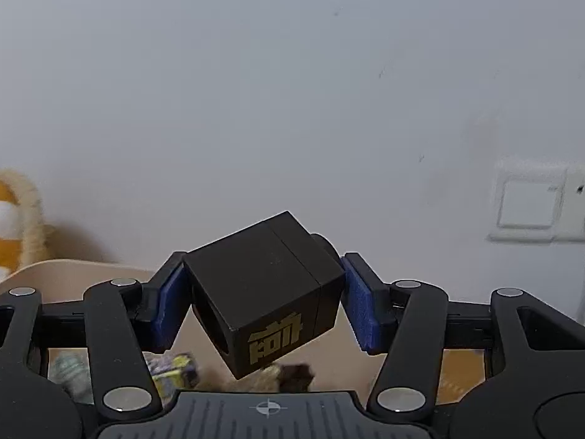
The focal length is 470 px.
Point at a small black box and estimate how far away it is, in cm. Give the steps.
Location: (268, 283)
Edge pixels: (200, 321), (337, 258)
Apparent size = sqrt((337 - 200)^2 + (321 - 258)^2) = 151 px
True size: about 4.1 cm
Distance = focal length * true size / apparent size = 470 * 4.1 / 151 = 12.8 cm
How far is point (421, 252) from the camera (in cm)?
49.9
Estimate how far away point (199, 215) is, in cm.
53.0
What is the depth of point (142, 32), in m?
0.488
